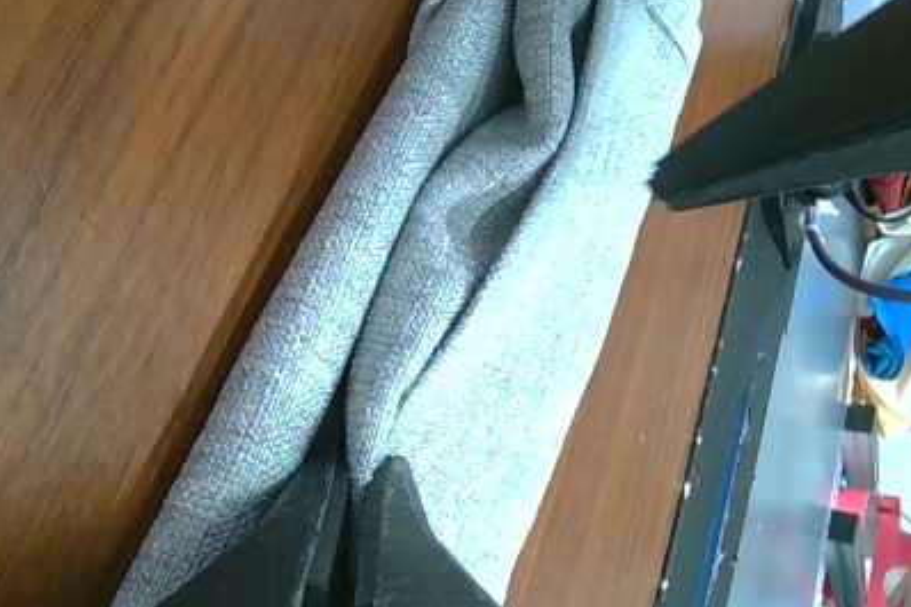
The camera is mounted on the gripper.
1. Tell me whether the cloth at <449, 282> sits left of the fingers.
nope
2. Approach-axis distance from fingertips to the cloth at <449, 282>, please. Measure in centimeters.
~2.0 centimetres
